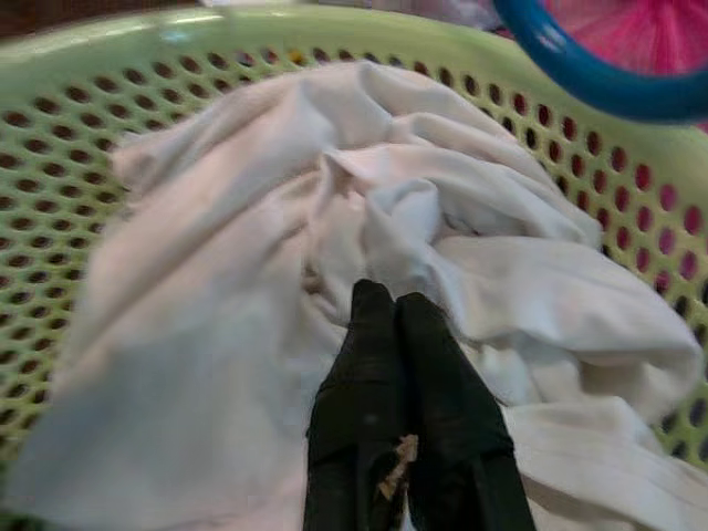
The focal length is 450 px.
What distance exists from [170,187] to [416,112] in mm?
110

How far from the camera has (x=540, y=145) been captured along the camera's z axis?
0.208 m

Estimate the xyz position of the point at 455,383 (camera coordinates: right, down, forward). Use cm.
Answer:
(1.6, 1.9, 6.9)

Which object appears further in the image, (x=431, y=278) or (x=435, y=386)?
(x=431, y=278)

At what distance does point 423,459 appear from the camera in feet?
0.209

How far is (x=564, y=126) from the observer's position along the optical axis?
20.3cm

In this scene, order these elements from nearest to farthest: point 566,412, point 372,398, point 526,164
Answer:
point 372,398, point 566,412, point 526,164

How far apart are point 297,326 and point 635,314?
0.364 feet

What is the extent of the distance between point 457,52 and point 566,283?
0.121 meters

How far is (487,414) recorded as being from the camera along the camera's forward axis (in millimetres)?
65

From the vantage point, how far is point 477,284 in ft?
0.526

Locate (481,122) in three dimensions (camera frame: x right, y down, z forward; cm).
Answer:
(5.8, -6.4, 20.3)

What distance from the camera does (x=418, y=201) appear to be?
165 millimetres

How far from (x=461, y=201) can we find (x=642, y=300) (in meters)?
0.070

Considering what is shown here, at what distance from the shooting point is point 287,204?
6.85 inches

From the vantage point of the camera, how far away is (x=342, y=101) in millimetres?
198

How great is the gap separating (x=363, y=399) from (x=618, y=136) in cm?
17.4

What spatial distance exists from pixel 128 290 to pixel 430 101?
14.5 cm

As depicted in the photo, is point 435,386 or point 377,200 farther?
point 377,200

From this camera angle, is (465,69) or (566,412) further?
(465,69)

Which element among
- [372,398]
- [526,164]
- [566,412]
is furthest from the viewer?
[526,164]

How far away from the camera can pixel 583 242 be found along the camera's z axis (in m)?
0.181

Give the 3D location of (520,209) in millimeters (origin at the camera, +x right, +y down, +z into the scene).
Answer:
(65, -21, 176)
